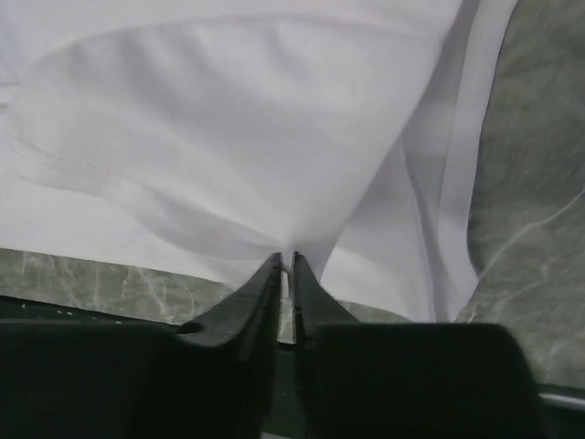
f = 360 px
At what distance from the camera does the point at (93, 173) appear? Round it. Approx. 23 centimetres
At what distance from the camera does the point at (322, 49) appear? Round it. Approx. 17 centimetres
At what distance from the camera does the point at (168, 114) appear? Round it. Approx. 20 centimetres
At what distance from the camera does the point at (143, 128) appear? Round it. Approx. 21 centimetres
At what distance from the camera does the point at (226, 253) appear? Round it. Approx. 24 centimetres
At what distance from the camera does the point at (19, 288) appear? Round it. Approx. 33 centimetres
